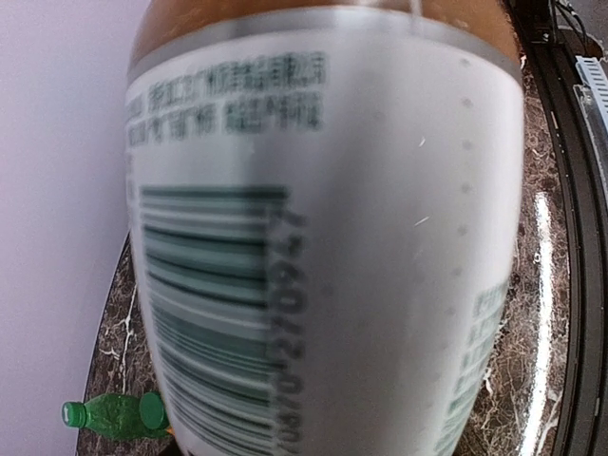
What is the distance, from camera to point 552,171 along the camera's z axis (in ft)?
0.966

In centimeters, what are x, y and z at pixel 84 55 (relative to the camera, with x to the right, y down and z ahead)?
(-42.3, -34.6, 49.1)

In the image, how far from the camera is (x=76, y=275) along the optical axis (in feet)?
1.699

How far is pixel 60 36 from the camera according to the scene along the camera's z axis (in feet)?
1.428

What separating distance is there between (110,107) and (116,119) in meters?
0.028

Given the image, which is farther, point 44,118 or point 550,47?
point 44,118

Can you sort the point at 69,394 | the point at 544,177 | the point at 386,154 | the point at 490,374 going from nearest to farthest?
the point at 386,154, the point at 490,374, the point at 544,177, the point at 69,394

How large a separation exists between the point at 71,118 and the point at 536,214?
743 millimetres

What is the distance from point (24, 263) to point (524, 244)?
725mm

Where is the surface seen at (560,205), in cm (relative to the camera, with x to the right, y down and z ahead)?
(29.1, -2.6, 27.7)

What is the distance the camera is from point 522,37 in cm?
37.6

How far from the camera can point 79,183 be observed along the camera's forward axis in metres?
0.520

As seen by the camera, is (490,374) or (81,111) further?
(81,111)

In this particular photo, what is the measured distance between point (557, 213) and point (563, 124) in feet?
0.428

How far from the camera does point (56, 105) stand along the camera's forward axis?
0.460 m

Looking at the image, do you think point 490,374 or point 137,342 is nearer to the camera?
point 490,374

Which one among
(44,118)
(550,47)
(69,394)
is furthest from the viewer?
(69,394)

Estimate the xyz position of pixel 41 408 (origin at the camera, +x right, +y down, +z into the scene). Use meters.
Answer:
(-0.481, 0.338, 0.418)

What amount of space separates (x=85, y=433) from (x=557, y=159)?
0.866 m

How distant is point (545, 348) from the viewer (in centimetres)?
23.5

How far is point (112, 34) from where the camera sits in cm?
53.8

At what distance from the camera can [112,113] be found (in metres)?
0.571

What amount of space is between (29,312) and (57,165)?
0.880 feet
